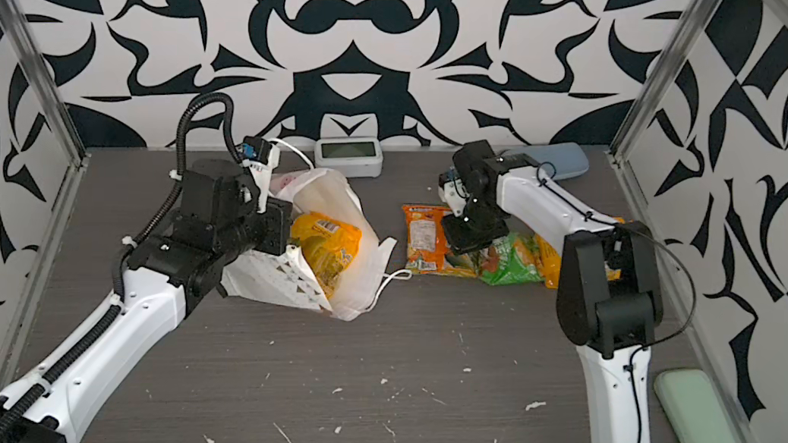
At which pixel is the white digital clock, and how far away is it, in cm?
(354, 154), 129.4 cm
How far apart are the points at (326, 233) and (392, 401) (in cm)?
28.8
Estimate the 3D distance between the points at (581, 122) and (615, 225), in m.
0.670
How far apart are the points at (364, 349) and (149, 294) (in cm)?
48.6
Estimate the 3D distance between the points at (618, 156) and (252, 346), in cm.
90.1
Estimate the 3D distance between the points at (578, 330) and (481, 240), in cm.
33.1
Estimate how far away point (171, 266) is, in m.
0.586
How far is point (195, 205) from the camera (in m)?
0.621
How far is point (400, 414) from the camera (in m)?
0.882
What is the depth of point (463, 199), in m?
0.960
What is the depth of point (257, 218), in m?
0.723
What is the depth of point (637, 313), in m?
0.626
